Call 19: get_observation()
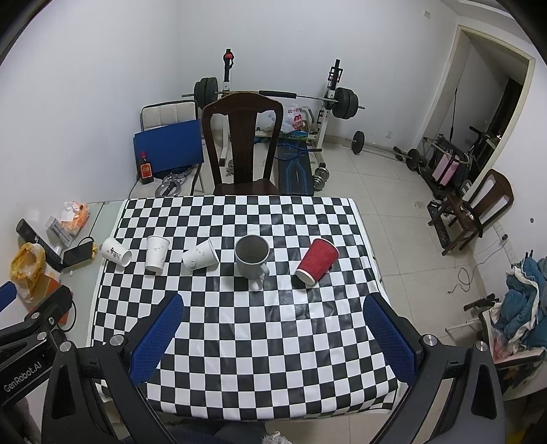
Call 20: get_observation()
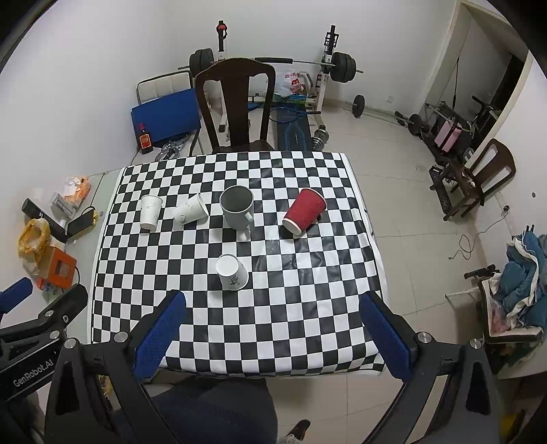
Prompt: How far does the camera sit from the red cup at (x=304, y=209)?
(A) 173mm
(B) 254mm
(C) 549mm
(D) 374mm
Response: C

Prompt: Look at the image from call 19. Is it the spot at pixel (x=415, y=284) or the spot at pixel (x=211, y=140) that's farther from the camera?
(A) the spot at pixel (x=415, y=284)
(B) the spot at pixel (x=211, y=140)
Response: A

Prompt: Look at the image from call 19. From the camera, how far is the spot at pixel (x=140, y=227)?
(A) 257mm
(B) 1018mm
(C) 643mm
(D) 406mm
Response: C

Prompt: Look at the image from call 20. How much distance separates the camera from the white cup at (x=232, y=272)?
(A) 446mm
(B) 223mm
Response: A

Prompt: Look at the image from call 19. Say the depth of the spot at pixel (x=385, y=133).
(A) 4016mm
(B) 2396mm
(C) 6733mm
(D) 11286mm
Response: B

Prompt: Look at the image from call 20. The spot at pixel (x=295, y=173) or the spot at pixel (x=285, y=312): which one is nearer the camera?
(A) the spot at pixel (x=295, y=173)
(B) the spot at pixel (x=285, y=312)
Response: B

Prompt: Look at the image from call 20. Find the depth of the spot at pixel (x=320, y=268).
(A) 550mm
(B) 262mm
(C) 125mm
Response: A

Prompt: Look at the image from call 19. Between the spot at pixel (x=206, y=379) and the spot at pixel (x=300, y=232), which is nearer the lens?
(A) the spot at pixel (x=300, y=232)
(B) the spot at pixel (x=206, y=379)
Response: B

